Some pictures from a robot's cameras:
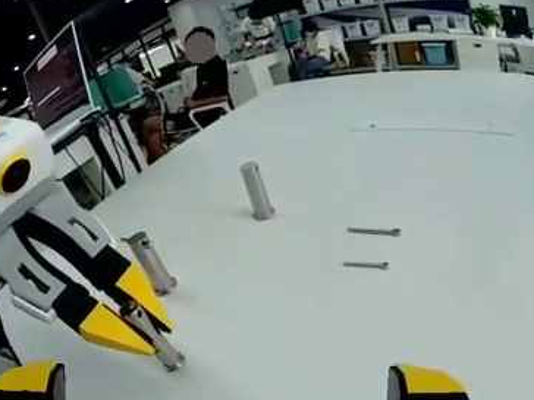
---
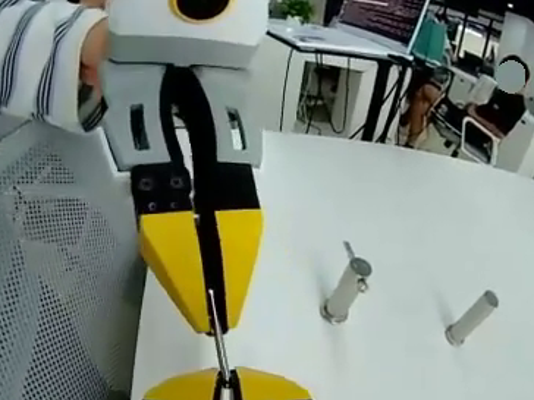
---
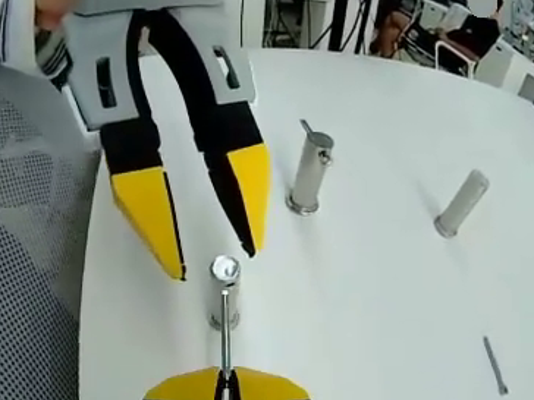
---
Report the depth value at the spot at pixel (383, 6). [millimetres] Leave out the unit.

1862

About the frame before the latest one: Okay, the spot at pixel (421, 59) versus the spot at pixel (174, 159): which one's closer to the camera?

spot at pixel (174, 159)

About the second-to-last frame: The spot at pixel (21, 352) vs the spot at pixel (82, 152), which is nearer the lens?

spot at pixel (21, 352)

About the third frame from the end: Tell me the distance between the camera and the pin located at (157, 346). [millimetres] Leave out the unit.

174

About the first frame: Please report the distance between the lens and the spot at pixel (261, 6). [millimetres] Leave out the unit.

3596

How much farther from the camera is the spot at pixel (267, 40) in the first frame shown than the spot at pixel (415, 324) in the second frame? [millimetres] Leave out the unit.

4090

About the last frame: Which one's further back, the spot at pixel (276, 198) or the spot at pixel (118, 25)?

spot at pixel (276, 198)

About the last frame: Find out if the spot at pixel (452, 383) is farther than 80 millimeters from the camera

Yes

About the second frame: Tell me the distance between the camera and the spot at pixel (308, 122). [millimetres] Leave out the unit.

2315

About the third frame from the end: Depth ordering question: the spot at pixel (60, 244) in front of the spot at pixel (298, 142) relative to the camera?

Yes

